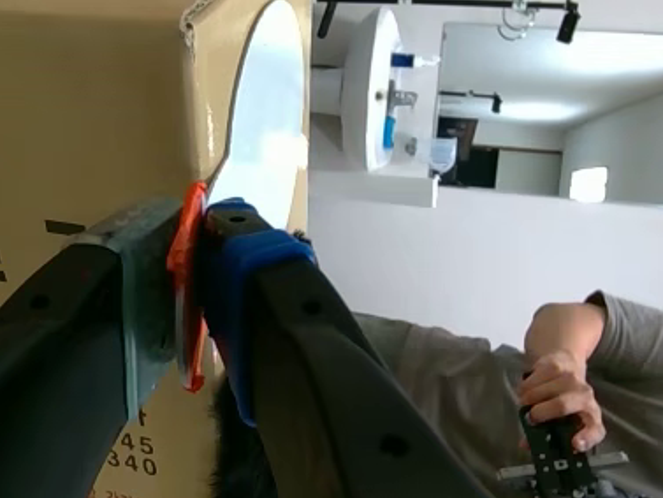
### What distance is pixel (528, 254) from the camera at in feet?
8.2 feet

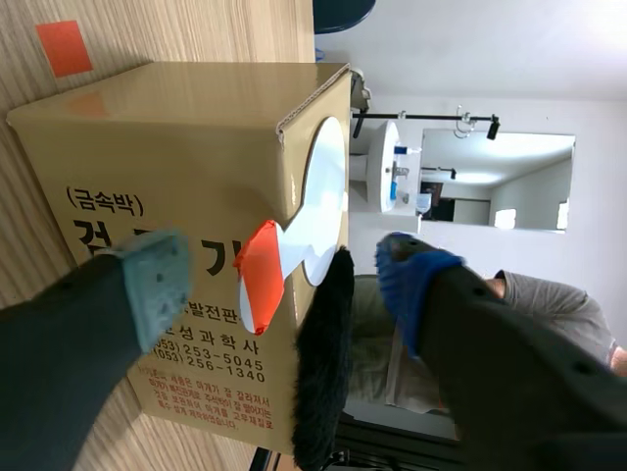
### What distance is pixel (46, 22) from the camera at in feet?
0.5 feet

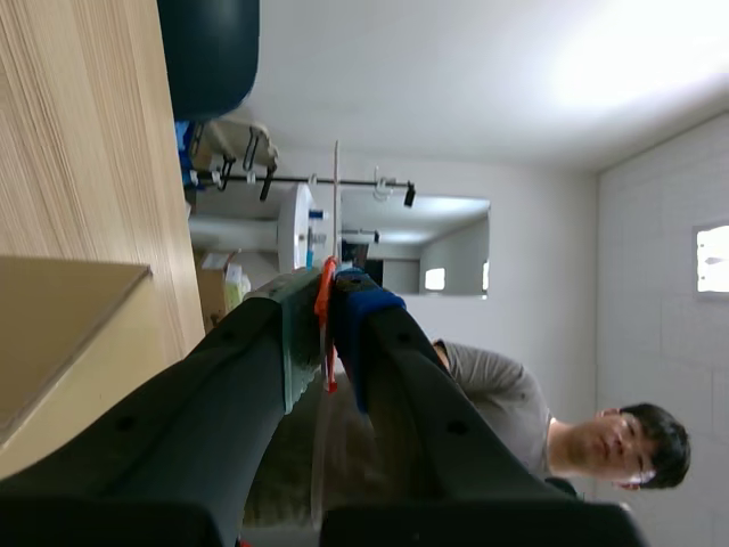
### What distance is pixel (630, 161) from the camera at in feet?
7.7 feet

